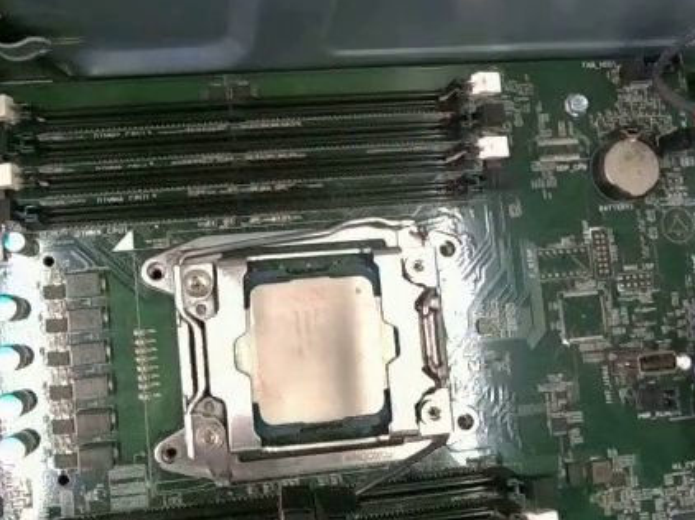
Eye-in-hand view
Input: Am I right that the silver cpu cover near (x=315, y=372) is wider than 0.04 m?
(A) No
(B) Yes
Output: B
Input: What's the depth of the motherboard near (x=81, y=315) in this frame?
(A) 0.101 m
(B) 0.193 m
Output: B
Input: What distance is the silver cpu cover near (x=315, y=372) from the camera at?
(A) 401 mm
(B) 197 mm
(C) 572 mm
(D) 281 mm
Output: B
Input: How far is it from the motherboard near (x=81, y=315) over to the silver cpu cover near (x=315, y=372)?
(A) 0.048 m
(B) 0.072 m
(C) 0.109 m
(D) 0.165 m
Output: B
